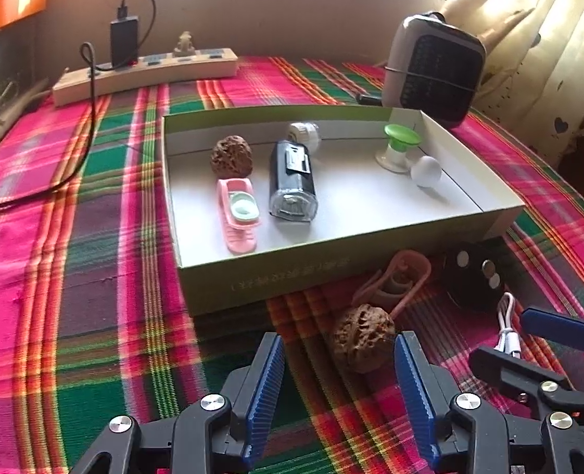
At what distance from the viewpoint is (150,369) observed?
0.403 feet

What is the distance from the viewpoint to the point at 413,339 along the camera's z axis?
0.102 m

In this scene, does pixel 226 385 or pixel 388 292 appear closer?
pixel 226 385

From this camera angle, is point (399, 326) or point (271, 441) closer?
point (271, 441)

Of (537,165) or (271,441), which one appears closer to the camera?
(271,441)

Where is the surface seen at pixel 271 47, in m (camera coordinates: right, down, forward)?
(-0.050, -0.356, 0.529)

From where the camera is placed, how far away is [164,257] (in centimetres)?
16.6

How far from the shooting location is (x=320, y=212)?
0.206 m

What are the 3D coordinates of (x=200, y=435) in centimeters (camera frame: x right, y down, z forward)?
(-2.4, 4.6, 6.4)

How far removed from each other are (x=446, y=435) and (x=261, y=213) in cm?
16.1

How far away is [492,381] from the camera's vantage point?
119 mm

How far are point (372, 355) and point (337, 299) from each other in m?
0.044

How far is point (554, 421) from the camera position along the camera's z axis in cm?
5.1

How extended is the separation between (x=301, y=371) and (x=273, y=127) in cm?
18.8

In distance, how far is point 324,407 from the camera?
0.396 feet

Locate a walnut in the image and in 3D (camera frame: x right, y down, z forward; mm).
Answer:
(232, 156), at (-39, -51, 199)

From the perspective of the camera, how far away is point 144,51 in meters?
0.461
